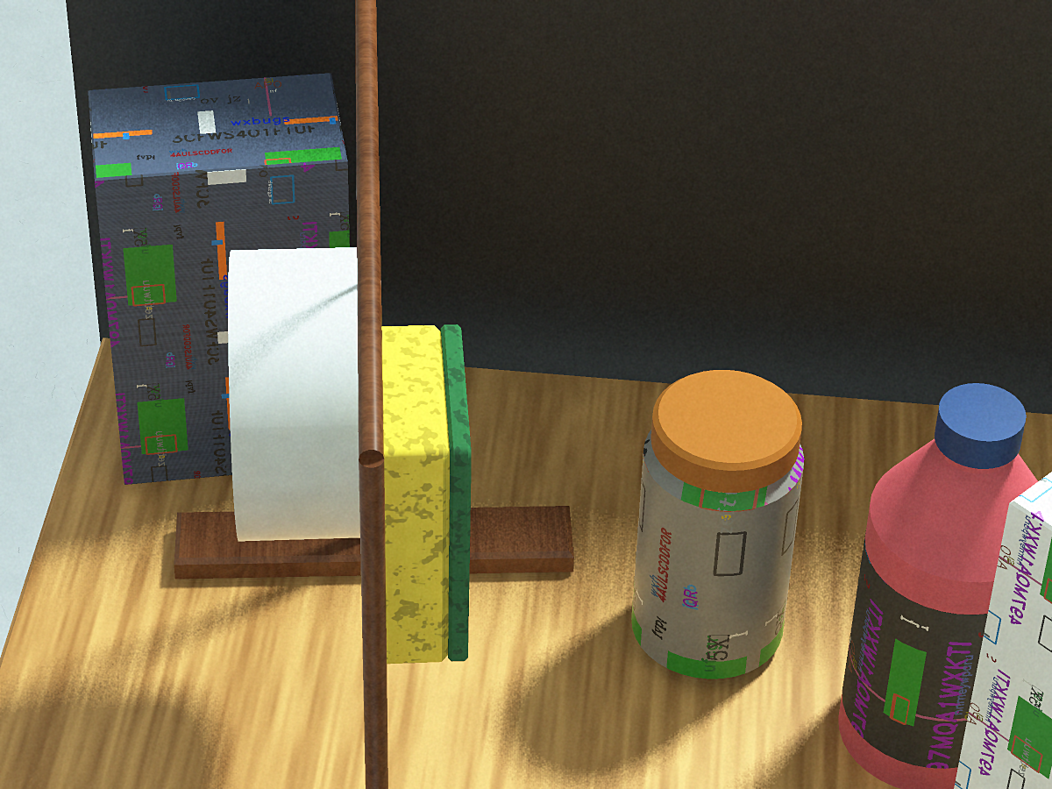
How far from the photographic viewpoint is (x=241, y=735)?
1.061 meters

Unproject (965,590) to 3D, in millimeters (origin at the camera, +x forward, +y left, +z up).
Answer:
(974, -153, -68)

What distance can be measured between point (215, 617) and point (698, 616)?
0.195 meters

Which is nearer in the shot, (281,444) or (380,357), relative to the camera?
(380,357)

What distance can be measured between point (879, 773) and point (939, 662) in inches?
2.76

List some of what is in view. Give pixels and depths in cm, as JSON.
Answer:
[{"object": "bottle", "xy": [930, 590], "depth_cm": 97.9}]

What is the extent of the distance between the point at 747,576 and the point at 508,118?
24.2 centimetres

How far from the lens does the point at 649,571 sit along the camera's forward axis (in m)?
1.062

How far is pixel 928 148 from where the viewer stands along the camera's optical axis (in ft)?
3.815

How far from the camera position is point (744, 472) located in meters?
1.011

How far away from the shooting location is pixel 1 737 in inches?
41.60

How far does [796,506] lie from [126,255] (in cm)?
27.6

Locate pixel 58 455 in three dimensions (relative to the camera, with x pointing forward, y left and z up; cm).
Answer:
(235.2, 39.4, -5.1)

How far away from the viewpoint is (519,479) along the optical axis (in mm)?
1170

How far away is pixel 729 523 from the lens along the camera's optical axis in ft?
3.360

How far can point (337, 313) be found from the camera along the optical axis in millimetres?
940

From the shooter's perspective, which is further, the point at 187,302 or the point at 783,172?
the point at 783,172

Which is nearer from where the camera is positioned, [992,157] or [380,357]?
[380,357]
